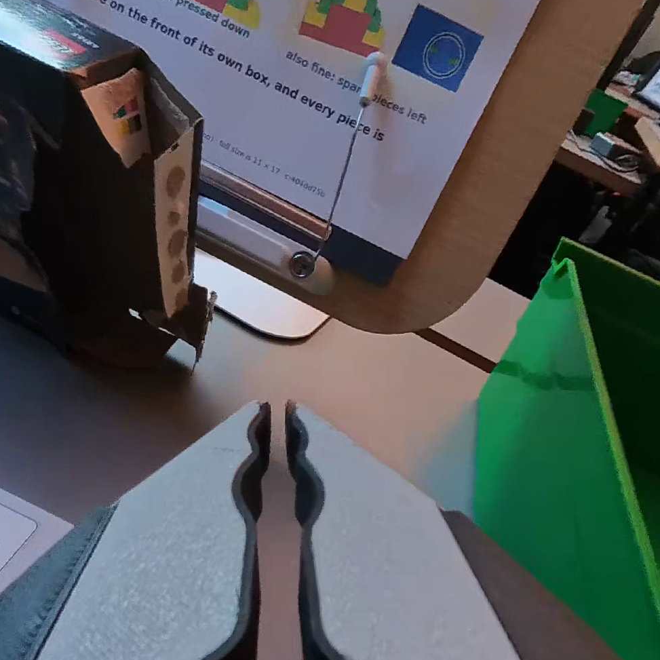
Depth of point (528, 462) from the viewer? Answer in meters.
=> ~0.227 m
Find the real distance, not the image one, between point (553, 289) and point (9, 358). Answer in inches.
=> ~10.6 in
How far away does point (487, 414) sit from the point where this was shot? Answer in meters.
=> ~0.327 m
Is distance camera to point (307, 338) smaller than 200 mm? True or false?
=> False
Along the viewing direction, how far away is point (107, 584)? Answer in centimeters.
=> ~7.1 cm
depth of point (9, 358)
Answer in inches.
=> ~9.4 in
